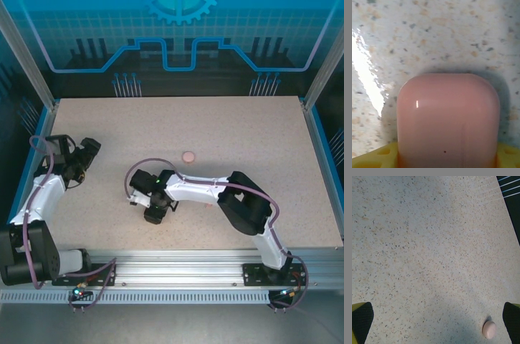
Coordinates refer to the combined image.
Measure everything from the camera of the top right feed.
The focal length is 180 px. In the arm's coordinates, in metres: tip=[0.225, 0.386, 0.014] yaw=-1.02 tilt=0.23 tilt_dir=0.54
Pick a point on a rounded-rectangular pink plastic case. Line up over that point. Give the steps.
Rounded-rectangular pink plastic case: pixel (448, 134)
Spot straight below the gripper: (447, 152)
Gap right in the picture ≈ 0.001 m
Gap up in the picture ≈ 0.019 m
Picture right, in the arm's axes = (cos(yaw), sin(yaw)) = (cos(-1.02), sin(-1.02)) = (0.523, -0.852)
Picture up, in the arm's axes = (-sin(yaw), cos(yaw)) = (0.852, 0.523)
Move = gap right × picture right + gap up × picture up = 0.001 × (0.523, -0.852) + 0.019 × (0.852, 0.523) = (0.017, 0.009) m
New position = tip + move = (0.225, 0.386) + (0.017, 0.009) = (0.242, 0.395) m
Length of the move = √(0.017² + 0.009²) = 0.019 m
Lined up before moving (within 0.02 m)? 0.019 < 0.02, so yes
